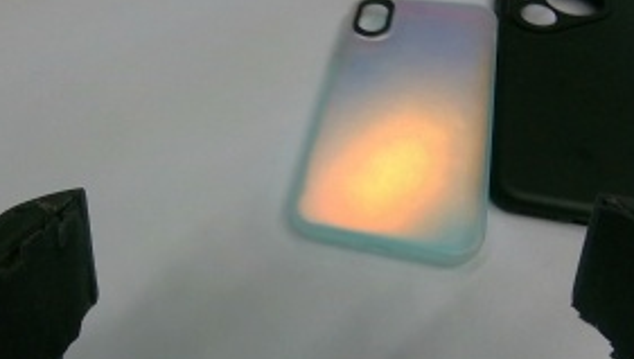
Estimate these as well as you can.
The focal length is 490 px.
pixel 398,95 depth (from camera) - 23.6cm.
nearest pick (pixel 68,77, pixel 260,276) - Pixel 260,276.
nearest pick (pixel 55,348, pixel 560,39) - Pixel 55,348.
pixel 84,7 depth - 27.7cm.
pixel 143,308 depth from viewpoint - 17.6cm.
